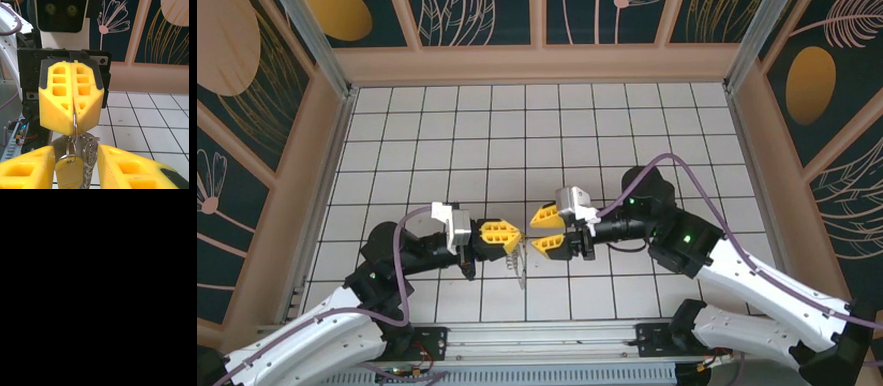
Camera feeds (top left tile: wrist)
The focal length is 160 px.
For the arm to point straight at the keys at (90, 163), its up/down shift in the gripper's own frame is 36 millimeters down.
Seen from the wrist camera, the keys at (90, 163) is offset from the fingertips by 13 millimeters to the right.
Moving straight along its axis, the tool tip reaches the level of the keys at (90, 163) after 23 millimeters.
